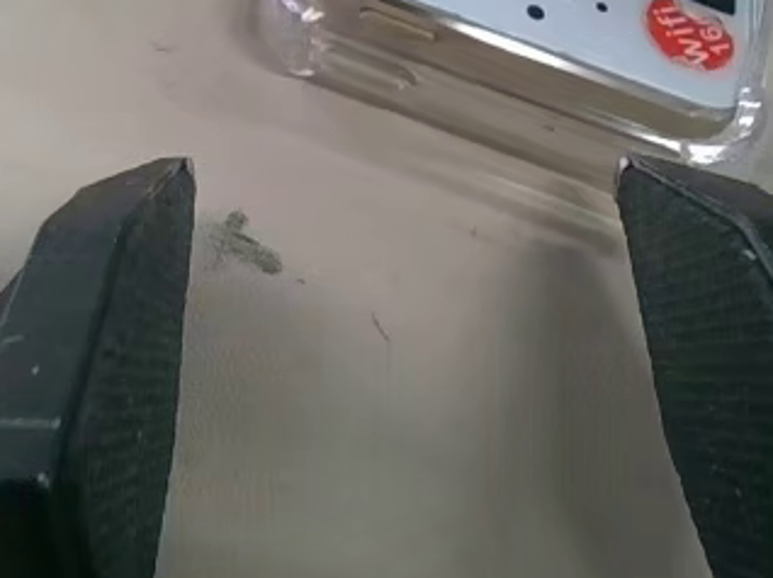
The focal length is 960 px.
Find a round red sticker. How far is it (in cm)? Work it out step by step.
Pixel: (691, 40)
Opposite edges: (648, 15), (729, 58)
Span in the image = sqrt((729 - 648)^2 + (58 - 15)^2) = 92 px
Physical span ≈ 1.1 cm
Distance from the camera = focal length * physical span / span in the image = 960 * 1.1 / 92 = 11.5 cm
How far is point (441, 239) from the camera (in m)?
0.10
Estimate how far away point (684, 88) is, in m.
0.11
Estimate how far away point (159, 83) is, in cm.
11.0
